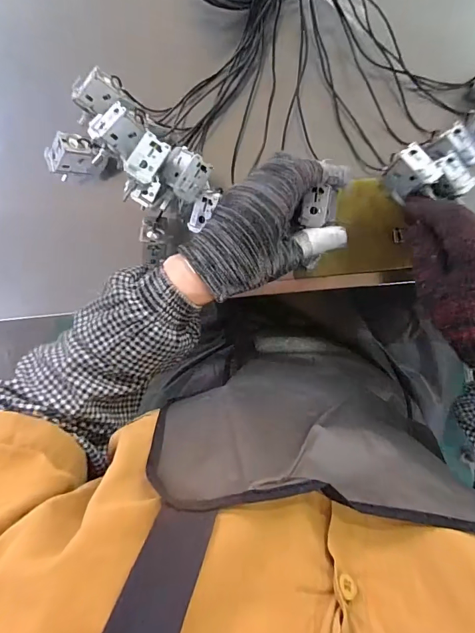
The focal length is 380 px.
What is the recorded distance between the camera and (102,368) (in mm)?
304

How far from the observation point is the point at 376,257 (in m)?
0.386

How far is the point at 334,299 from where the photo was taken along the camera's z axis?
0.473 metres

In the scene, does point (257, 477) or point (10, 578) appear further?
point (257, 477)

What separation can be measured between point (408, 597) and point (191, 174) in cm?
30.8

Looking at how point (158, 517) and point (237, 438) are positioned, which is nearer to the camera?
point (158, 517)

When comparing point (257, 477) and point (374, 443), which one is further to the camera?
point (374, 443)

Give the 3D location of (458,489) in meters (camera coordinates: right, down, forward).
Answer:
(0.139, 0.107, 0.241)

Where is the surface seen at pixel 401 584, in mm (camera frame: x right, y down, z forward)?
(84, 134, 203)

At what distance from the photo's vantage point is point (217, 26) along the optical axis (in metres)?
0.391

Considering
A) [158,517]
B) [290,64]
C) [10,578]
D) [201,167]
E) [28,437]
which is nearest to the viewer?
[10,578]

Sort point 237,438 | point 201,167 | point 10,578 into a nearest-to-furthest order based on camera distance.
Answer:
point 10,578
point 237,438
point 201,167

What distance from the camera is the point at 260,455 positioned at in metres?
0.230

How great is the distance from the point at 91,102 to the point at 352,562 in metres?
0.414

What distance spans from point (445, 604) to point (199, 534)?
4.92 inches

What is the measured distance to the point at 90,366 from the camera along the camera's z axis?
0.991ft

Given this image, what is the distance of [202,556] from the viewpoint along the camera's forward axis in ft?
0.616

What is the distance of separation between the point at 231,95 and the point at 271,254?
20.0 centimetres

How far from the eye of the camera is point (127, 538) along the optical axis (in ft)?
0.606

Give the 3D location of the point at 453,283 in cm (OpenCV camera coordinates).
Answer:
(17.1, -2.7, 28.6)

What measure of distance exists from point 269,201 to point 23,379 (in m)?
0.224

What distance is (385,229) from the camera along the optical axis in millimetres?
374

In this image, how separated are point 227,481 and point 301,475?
0.041 m
